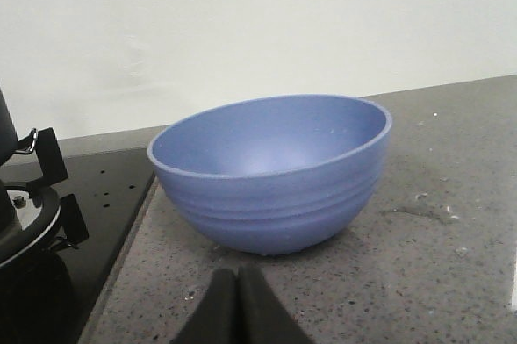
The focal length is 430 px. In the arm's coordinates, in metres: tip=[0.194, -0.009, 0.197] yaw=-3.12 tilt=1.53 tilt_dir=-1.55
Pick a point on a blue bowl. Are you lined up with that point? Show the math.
Blue bowl: pixel (268, 175)
Where the gripper would land, going straight down: below the image
Error right in the image ≈ 0.015 m
Error up in the image ≈ 0.097 m
Image right, in the arm's axes = (cos(yaw), sin(yaw)) = (cos(-3.12), sin(-3.12)) = (-1.000, -0.022)
Image up, in the arm's axes = (-sin(yaw), cos(yaw)) = (0.022, -1.000)
Move = error right × image right + error up × image up = 0.015 × (-1.000, -0.022) + 0.097 × (0.022, -1.000) = (-0.013, -0.097) m
Target = tip + move = (0.194, -0.009) + (-0.013, -0.097) = (0.181, -0.106) m
Distance to move = √((-0.013)² + (-0.097)²) = 0.098 m
Lined up (within 0.02 m)? 0.098 ≥ 0.02, so no
